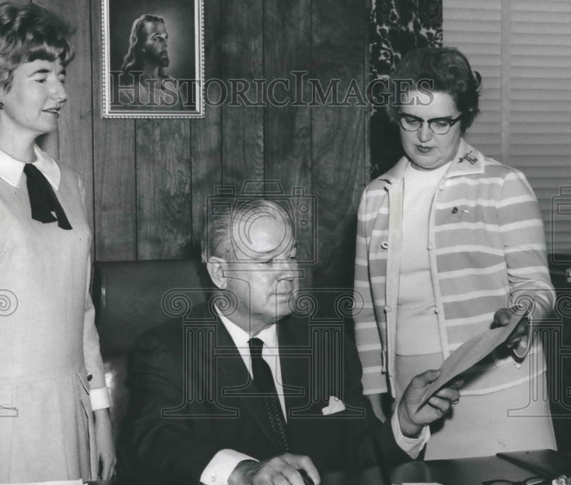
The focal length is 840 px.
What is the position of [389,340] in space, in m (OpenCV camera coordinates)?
(0.30, 0.28, 2.38)

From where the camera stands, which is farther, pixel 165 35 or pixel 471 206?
pixel 165 35

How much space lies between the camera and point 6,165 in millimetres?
1965

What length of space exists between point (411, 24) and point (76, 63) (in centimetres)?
133

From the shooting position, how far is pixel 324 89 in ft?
11.1

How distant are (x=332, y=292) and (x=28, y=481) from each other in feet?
5.58

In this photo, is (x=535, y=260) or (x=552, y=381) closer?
(x=535, y=260)

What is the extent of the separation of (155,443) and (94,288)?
2.72 ft

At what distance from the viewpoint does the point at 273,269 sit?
195cm

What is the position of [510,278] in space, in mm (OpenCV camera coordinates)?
(617, 99, 2313)

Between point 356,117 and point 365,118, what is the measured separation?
0.04 m

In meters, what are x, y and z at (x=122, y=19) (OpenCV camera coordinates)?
(-0.60, -0.83, 3.08)

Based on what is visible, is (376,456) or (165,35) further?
(165,35)

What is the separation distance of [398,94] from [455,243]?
17.6 inches

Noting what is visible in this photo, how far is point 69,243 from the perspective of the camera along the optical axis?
2010 mm

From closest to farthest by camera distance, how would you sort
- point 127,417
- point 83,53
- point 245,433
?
point 245,433, point 127,417, point 83,53

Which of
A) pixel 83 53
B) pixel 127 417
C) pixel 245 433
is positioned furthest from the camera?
pixel 83 53

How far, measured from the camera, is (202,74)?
3.20 meters

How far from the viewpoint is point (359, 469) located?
176cm

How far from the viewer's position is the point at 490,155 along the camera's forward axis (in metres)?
3.64

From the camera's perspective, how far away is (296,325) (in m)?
2.95

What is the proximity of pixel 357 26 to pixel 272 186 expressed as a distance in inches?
29.1

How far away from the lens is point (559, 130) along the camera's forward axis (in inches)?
147
